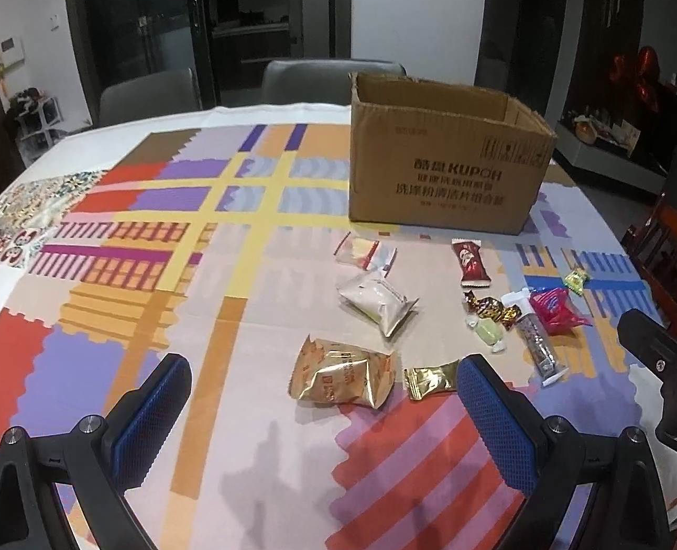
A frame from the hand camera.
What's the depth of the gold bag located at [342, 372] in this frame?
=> 22.0 centimetres
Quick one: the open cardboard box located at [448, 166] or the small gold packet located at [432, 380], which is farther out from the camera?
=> the open cardboard box
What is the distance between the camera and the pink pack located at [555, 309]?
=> 26.2 centimetres
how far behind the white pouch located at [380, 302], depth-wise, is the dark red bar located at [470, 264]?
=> 4.5 centimetres
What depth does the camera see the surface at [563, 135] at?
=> 182.3 centimetres
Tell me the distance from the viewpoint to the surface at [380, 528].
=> 17.2 centimetres
